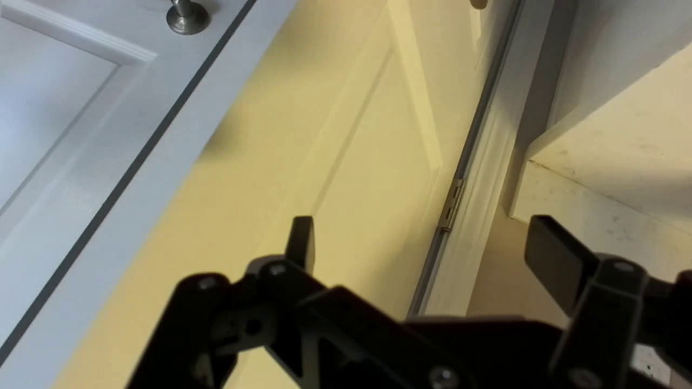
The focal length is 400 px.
How far is the spot at 105,51 from me, looking through this camera?
64.8 centimetres
From this vantage point, how far off is the spot at 151,41?
65.7 centimetres
Estimate the distance from the camera to the spot at 440,159.
60.3 centimetres
Is it the spot at 65,145 or the spot at 556,44 that's closer to the camera?
The spot at 65,145
What's the length of the vector from the spot at 440,159 to the spot at 65,145?
55.3 centimetres
is the spot at 343,299 closer than 3.9 centimetres to the camera
Yes or no?
No
How far does the spot at 485,155 lie from the point of view of this shot?
68.5 centimetres
